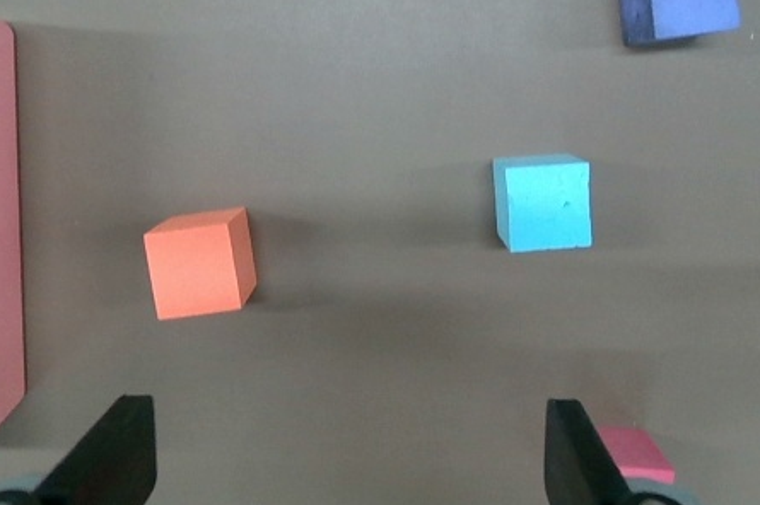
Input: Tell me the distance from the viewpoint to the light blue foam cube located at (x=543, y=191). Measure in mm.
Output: 455
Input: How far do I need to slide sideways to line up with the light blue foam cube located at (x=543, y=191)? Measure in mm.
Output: 112 to the right
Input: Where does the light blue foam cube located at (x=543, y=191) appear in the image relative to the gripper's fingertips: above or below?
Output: above
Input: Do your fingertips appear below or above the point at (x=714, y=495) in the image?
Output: above
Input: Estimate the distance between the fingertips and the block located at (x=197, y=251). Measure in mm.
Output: 320
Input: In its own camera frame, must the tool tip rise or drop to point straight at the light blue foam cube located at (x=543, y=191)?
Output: up
